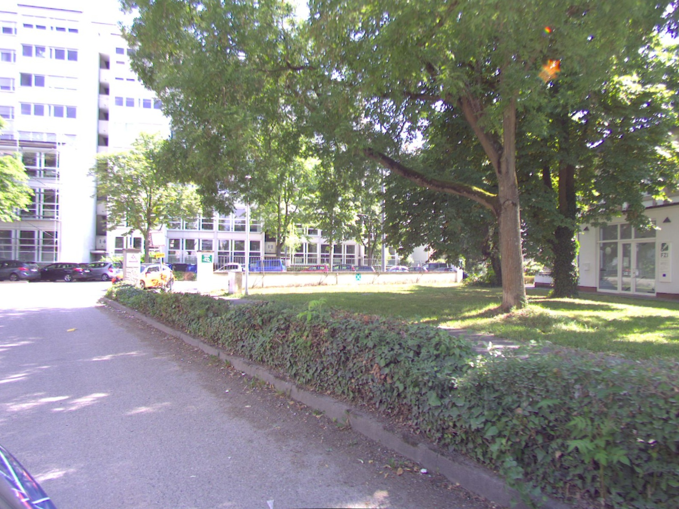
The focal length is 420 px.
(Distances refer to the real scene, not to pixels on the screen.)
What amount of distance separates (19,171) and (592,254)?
3832cm

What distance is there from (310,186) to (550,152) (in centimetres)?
1681

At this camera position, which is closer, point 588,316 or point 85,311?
point 588,316

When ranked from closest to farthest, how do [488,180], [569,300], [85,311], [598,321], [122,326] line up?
1. [598,321]
2. [122,326]
3. [85,311]
4. [569,300]
5. [488,180]

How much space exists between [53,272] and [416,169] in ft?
103

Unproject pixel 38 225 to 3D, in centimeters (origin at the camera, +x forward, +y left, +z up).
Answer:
(3820, 2705, 256)

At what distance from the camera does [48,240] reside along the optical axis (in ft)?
147

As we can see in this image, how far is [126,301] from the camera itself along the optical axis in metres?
12.7

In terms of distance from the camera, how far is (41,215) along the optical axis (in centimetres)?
3838

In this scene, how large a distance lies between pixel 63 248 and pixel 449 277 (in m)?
34.1

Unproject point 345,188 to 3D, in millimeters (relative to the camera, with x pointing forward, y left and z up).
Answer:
(15561, -215, 2351)

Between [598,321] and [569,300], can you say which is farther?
[569,300]

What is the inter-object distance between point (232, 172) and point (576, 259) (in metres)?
13.2

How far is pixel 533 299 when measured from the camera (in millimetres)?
8867

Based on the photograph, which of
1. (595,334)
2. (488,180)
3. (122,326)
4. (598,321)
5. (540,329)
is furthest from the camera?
(488,180)

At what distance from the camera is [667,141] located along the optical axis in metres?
12.9

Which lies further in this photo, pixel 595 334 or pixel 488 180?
pixel 488 180

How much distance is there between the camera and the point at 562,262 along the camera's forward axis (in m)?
15.5

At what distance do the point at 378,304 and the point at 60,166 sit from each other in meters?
38.2

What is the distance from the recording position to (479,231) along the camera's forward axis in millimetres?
14607

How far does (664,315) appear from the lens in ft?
31.7

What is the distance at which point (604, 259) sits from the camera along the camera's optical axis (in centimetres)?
2209

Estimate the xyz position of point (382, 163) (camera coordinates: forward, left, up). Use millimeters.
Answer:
(10934, -1120, 2281)
